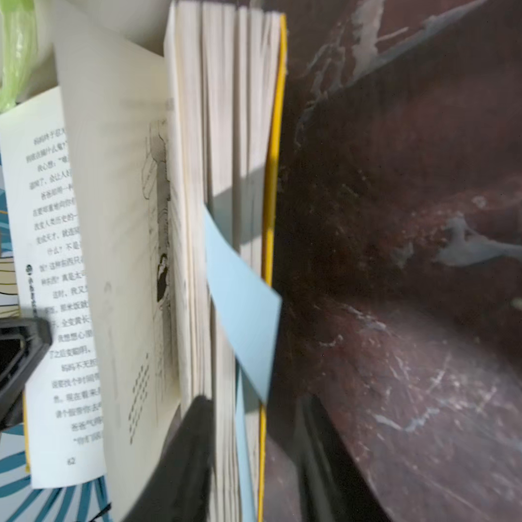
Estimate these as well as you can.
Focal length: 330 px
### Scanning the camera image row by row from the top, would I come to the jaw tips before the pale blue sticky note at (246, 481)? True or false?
true

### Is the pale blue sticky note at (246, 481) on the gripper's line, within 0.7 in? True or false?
false

